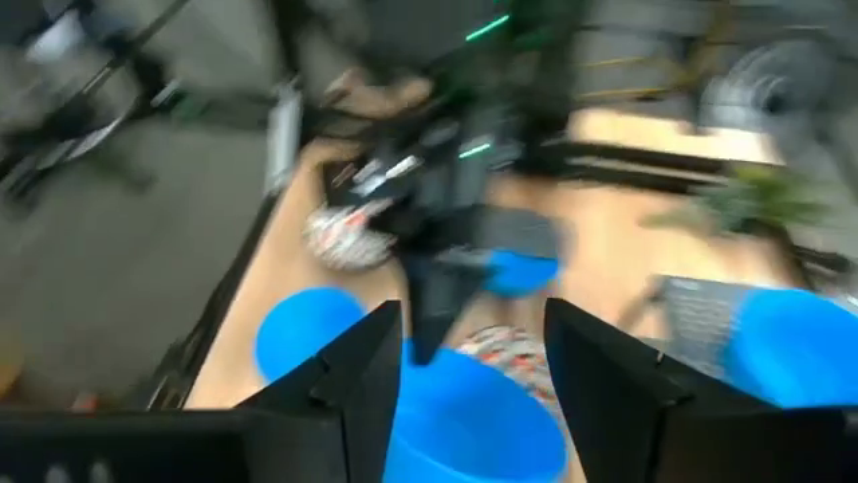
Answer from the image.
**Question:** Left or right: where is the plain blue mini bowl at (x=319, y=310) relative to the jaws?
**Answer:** Left.

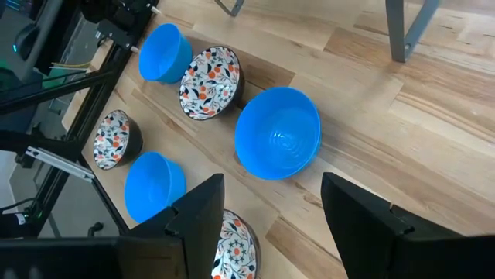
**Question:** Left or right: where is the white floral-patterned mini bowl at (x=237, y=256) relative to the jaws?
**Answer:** Left.

